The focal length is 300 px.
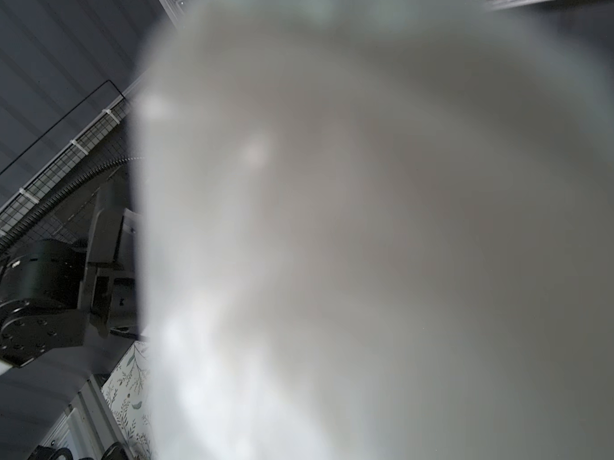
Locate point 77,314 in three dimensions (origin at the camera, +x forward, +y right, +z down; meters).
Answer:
(0.218, -0.182, 0.063)

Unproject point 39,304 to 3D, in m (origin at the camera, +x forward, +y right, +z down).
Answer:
(0.204, -0.203, 0.053)

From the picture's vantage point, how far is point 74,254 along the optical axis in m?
0.251

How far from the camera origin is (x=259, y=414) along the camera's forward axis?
0.253 ft

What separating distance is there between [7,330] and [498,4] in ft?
1.569

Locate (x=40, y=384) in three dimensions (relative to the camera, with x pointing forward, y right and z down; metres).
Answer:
(0.609, -0.591, 0.322)

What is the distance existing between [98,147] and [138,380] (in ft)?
1.573

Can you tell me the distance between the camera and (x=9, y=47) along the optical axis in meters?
0.427

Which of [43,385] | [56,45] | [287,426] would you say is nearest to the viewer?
[287,426]

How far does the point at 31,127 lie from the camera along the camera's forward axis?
47.7 cm

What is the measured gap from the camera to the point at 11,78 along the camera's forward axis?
438 mm

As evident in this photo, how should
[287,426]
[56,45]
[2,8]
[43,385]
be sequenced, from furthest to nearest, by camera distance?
[43,385] > [56,45] > [2,8] > [287,426]

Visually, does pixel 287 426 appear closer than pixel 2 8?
Yes

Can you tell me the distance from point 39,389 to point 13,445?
11.9 centimetres

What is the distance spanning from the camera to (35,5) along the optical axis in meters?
0.439

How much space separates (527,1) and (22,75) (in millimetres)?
715

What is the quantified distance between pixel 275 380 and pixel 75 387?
0.845 metres

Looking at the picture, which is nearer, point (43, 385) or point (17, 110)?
point (17, 110)

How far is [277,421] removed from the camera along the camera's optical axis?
7.4 centimetres

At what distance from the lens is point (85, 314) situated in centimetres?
22.1

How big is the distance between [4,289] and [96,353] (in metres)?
0.613

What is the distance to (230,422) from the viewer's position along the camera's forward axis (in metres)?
0.113
